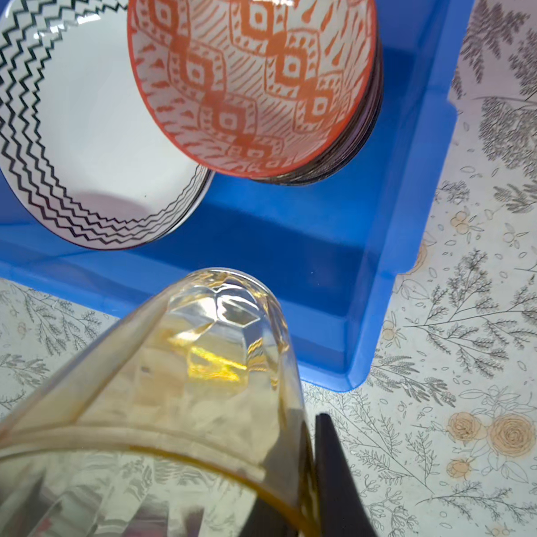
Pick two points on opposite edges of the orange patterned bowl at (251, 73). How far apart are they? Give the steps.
Real size: about 11.0 cm
Opposite edges: (139, 89), (366, 89)
Size in the image = 366 - 139 = 227 px
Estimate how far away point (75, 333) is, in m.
0.334
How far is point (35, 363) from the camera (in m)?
0.347
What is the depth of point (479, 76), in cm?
24.1
